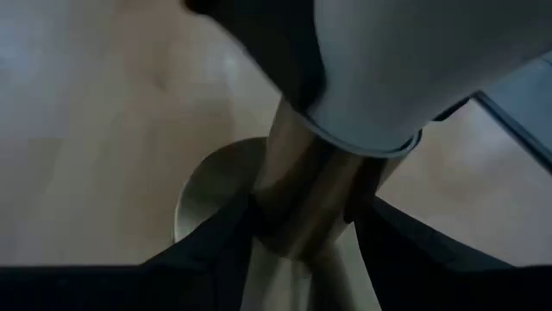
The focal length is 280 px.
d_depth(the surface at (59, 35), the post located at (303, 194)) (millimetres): 112
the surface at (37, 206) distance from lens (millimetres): 109
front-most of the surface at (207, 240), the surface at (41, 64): surface at (207, 240)
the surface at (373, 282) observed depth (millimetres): 88
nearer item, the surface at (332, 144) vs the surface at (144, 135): surface at (332, 144)
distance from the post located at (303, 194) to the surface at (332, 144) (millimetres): 20
